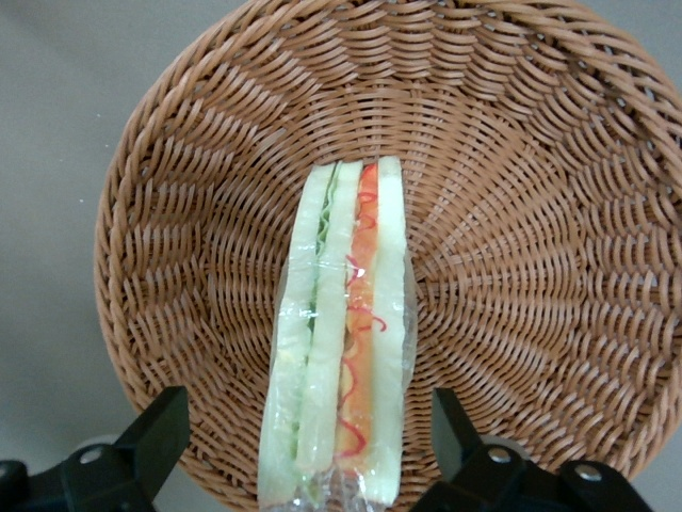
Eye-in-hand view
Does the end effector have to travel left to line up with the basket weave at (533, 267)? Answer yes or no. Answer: No.
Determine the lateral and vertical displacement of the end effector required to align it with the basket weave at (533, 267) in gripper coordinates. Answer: 11.4cm to the right, then 3.9cm up.
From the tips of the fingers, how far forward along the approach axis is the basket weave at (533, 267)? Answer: Approx. 6.4cm.
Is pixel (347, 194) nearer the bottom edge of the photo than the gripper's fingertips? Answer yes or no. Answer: No.
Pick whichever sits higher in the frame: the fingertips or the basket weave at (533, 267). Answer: The basket weave at (533, 267).
